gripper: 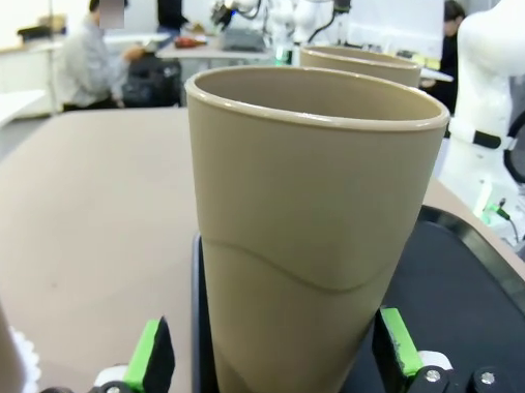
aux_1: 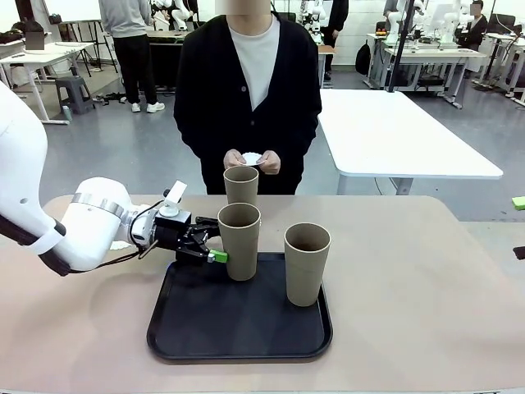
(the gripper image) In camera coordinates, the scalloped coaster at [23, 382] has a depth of 6.5 in.
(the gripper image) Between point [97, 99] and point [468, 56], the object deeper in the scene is point [97, 99].
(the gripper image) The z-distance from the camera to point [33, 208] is 13.4 in.
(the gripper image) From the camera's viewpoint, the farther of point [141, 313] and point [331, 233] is point [141, 313].
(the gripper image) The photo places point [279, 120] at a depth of 3.3 in.
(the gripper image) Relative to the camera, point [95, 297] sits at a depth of 9.5 in.
